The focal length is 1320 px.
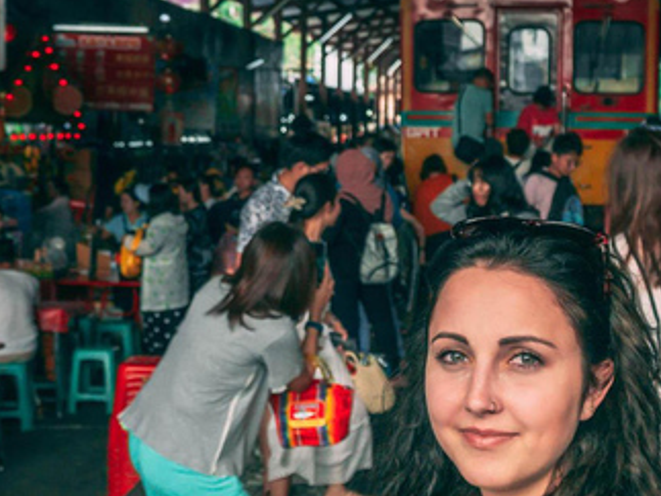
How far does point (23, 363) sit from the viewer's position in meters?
8.35

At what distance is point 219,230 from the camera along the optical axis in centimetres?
1088

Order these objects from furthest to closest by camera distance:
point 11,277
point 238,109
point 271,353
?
point 238,109 → point 11,277 → point 271,353

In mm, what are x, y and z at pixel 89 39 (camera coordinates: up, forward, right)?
(2401, 15724, -2795)

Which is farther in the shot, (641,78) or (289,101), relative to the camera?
(289,101)

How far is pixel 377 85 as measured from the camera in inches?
2438

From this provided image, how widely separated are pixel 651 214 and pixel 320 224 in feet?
9.91

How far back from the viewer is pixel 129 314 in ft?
34.5

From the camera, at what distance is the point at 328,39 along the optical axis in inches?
1797

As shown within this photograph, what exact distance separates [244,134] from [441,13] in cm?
1348

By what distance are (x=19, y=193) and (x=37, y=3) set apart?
132 inches

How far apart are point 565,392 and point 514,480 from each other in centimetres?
13

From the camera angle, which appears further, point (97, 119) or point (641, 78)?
point (97, 119)

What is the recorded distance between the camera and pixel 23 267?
32.3 ft

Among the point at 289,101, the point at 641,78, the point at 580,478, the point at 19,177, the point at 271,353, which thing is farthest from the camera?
the point at 289,101

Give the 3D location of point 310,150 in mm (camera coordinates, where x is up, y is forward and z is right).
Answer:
(546, 7543, -113)

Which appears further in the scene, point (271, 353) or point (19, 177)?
point (19, 177)

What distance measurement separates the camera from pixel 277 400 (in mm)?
5307

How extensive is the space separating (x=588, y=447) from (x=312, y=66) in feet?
140

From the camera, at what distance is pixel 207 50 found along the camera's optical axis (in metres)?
25.4

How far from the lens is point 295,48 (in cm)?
4127

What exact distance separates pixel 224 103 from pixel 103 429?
636 inches

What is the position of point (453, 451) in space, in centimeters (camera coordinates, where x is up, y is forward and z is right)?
(-25, 161, 15)
